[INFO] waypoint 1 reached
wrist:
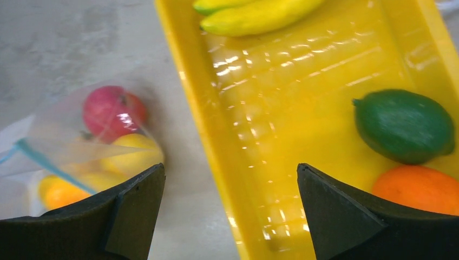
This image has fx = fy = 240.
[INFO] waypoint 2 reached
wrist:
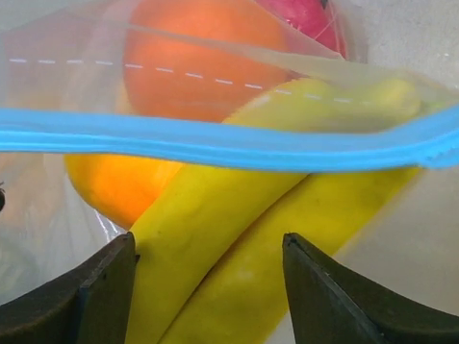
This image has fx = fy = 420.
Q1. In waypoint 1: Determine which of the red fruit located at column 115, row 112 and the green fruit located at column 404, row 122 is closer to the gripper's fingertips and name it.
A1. the green fruit

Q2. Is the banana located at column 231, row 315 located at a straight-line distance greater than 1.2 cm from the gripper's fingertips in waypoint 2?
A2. yes

